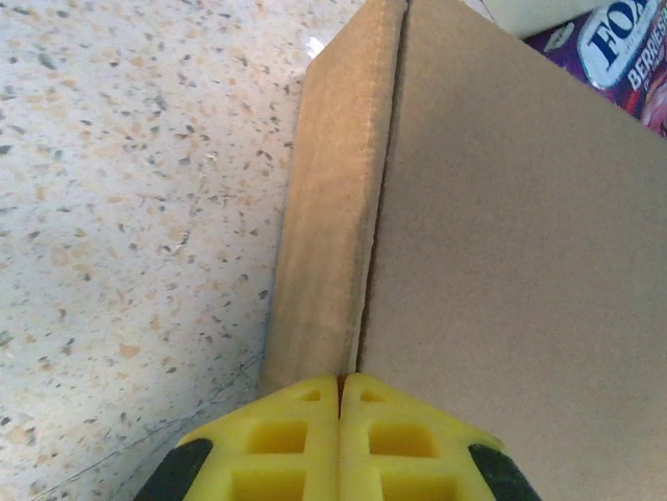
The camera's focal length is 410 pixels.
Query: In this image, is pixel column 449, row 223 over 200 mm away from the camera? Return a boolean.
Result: false
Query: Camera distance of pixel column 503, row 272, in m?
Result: 0.114 m
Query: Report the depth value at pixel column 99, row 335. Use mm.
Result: 108 mm
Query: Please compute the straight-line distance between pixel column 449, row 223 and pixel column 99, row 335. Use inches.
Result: 3.8 in
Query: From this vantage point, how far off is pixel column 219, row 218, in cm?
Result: 12.8 cm
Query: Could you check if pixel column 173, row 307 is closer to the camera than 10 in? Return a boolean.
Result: true
